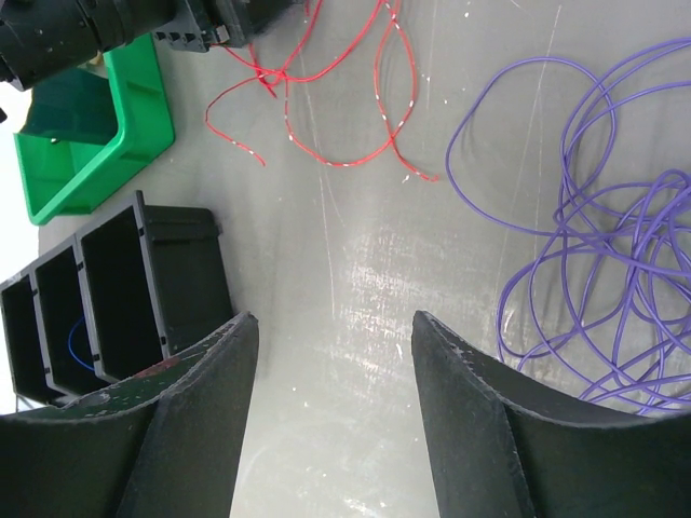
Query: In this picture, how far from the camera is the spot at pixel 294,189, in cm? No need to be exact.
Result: about 35 cm
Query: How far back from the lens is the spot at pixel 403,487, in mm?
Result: about 302 mm
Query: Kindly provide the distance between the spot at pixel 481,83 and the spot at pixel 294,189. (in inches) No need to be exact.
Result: about 6 in
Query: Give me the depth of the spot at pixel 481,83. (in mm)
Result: about 257 mm
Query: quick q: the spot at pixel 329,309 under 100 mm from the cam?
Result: nope
